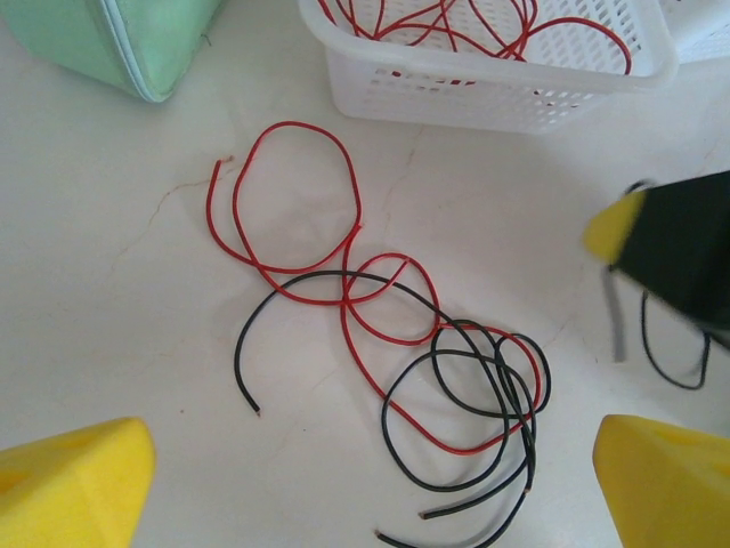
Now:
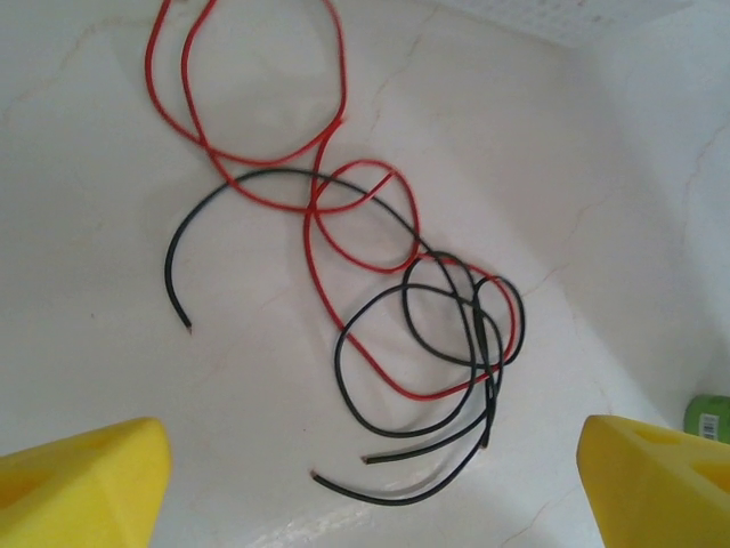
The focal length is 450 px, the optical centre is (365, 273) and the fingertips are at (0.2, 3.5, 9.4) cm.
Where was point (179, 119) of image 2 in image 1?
[234, 247]
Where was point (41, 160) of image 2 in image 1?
[137, 296]
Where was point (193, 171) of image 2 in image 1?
[248, 286]
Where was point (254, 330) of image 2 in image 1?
[311, 408]
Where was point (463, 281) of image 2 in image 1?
[484, 342]
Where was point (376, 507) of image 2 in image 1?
out of view
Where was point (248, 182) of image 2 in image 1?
[291, 287]
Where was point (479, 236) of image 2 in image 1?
[492, 302]
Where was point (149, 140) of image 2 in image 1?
[214, 268]
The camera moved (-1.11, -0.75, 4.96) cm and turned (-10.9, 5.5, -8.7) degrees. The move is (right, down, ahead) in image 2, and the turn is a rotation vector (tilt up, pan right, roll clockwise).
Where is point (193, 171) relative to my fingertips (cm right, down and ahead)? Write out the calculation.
Match in image 1: (248, 286)
Lens distortion: small, but the point shifts too little to triangulate reliably
Depth ≈ 23.5 cm
Right of the camera = (x - centre x) × depth / focal length = (193 - 365) × 23.5 / 450 = -9.0 cm
Down from the camera = (y - centre y) × depth / focal length = (171 - 273) × 23.5 / 450 = -5.3 cm
Offset = (right, down, depth) - fingertips = (-9.0, -5.3, 23.5) - (0.2, 3.5, 9.4) = (-9.2, -8.8, 14.1) cm
Between the fingers? no
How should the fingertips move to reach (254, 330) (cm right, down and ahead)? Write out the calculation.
Match in image 1: (311, 408)
Lens distortion: small
Corrected for the turn = (311, 408) rotated by (10.9, -5.5, 8.7) degrees = (256, 308)
Disparity in y = 308 - 330 = -22 px
Pixels from centre = 308 - 273 = 35 px
Depth = (focal length × move down - pixels from centre × move ahead) / disparity = (450 × (-0.75) - 35 × 4.96) / (-22) = (-337.5 - 173.6) / (-22) = -511.1 / (-22) = 23.2 cm
Right of the camera = (x - centre x) × depth / focal length = (254 - 365) × 23.2 / 450 = -5.7 cm
Down from the camera = (y - centre y) × depth / focal length = (330 - 273) × 23.2 / 450 = 2.9 cm
Offset = (right, down, depth) - fingertips = (-5.7, 2.9, 23.2) - (0.2, 3.5, 9.4) = (-5.9, -0.6, 13.8) cm
Between the fingers? no
